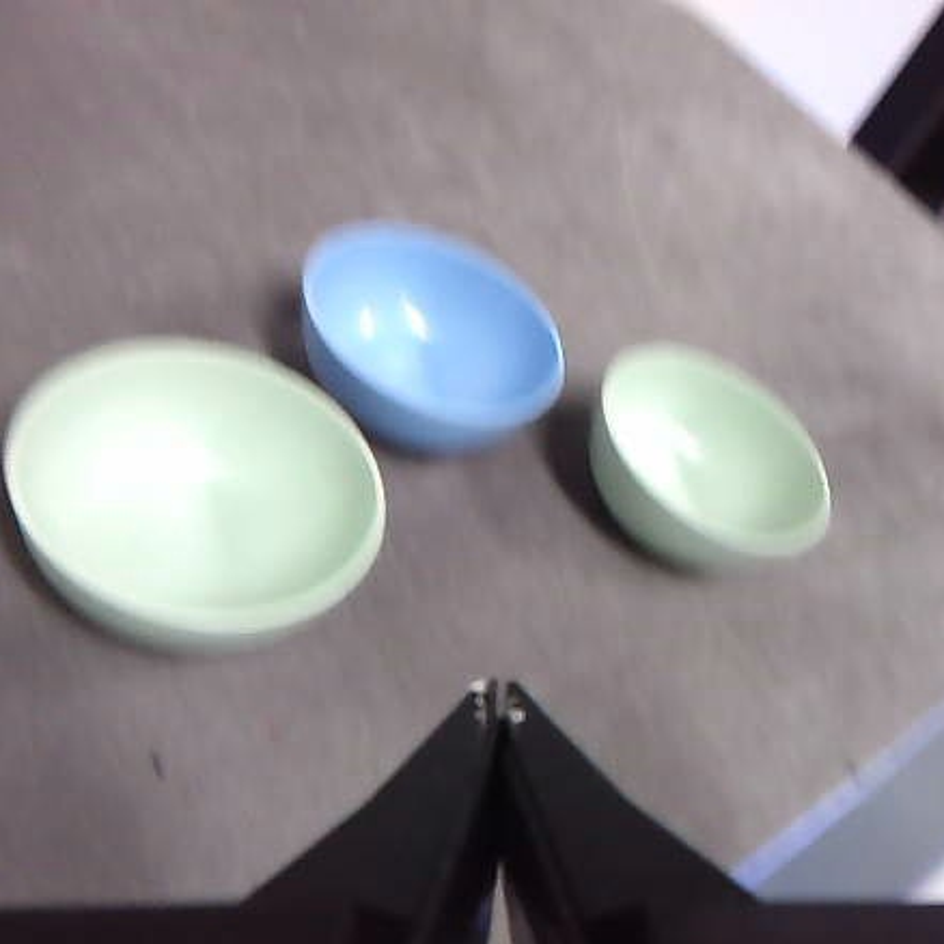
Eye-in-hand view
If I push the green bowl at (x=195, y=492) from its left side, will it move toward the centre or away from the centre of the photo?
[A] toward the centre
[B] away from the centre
[A] toward the centre

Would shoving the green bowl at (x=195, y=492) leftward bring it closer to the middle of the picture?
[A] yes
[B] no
[B] no

